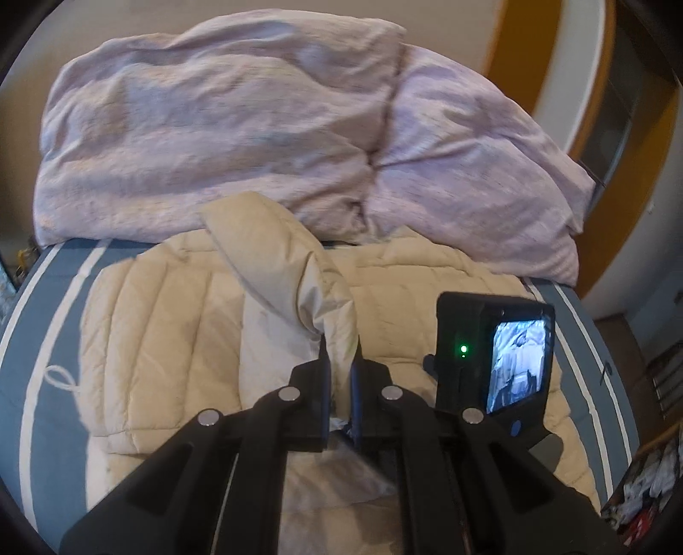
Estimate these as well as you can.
Work out how far the surface at 438,461 is from the surface at 347,140. Answer in a sentence.
=> The surface at 438,461 and the surface at 347,140 sit about 356mm from each other.
Work out how far the surface at 538,425 is from the surface at 420,412. Answer in a sentence.
=> The surface at 538,425 and the surface at 420,412 sit about 106mm from each other.
Work out how far the surface at 448,239 is from the surface at 425,445. Answer in a sentence.
=> The surface at 448,239 and the surface at 425,445 sit about 376mm from each other.
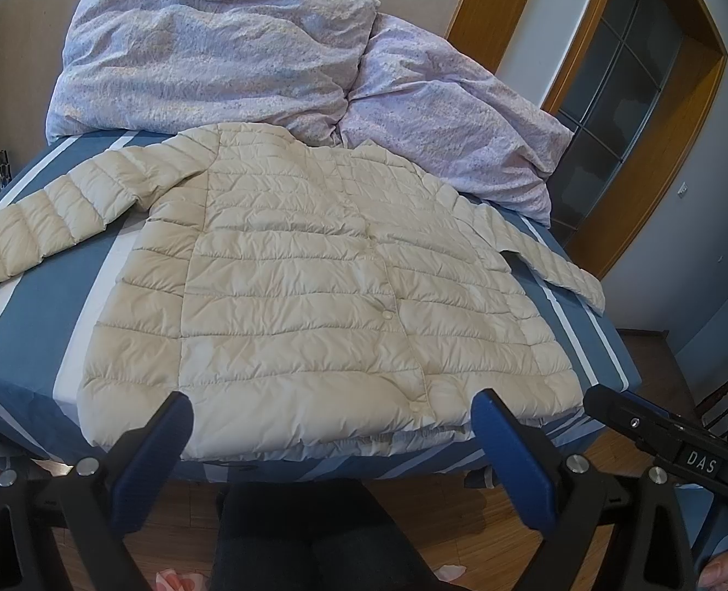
Work out how far the surface at 334,171 is from the surface at 100,408. Answer in a sentence.
=> The surface at 334,171 and the surface at 100,408 sit about 473mm from each other.
Work out how far the surface at 348,87 is from the surface at 340,497. Answer in a sentence.
=> The surface at 348,87 and the surface at 340,497 sit about 772mm from each other.
Work out how far the surface at 328,200 is from the surface at 450,187. Answer in a sentence.
=> The surface at 328,200 and the surface at 450,187 sit about 332mm from each other.
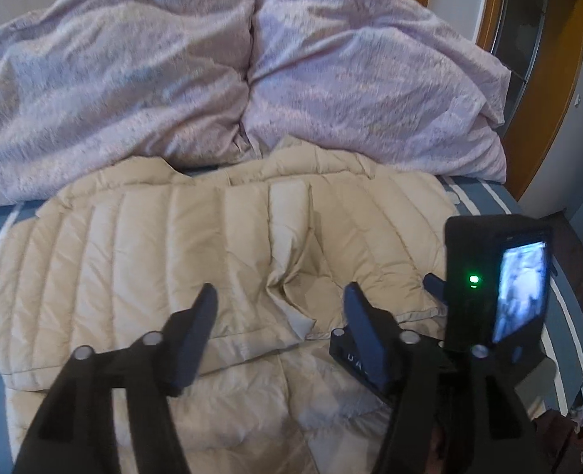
Work out how far the surface at 202,16 is from the surface at 434,122. Answer in a sentence.
=> The surface at 202,16 and the surface at 434,122 sit about 370mm from each other.
Work out how far the surface at 426,206 is from the surface at 353,362. Answer in a sentence.
=> The surface at 426,206 and the surface at 353,362 sit about 208mm from each other.
Work out how far the surface at 360,214 is from the surface at 167,269. Answer in a sentence.
=> The surface at 360,214 and the surface at 167,269 sit about 193mm from each other.
